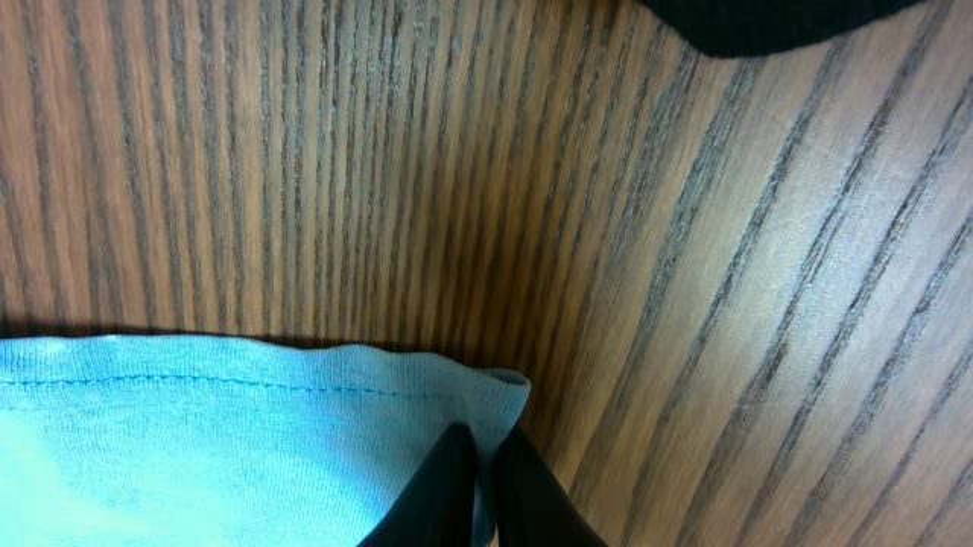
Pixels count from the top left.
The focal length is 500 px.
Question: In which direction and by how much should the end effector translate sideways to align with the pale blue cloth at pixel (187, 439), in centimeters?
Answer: Left by 6.2 cm

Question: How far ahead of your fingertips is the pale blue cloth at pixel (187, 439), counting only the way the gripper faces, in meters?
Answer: 0.007 m

